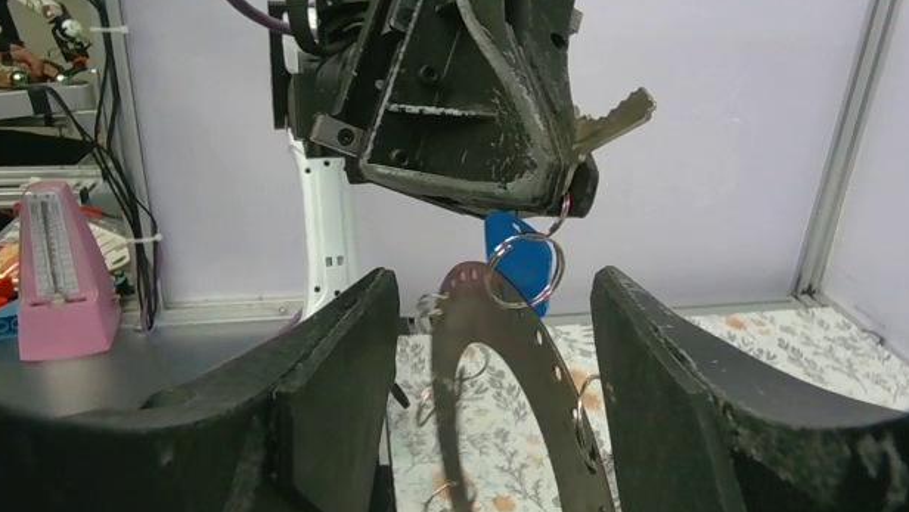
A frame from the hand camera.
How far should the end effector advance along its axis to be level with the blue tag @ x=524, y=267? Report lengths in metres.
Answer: 0.015 metres
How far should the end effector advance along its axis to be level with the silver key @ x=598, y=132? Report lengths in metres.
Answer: 0.030 metres
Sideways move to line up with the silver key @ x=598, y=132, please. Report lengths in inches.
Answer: Right 1.0 inches
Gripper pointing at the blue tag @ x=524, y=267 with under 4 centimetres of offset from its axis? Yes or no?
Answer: Yes
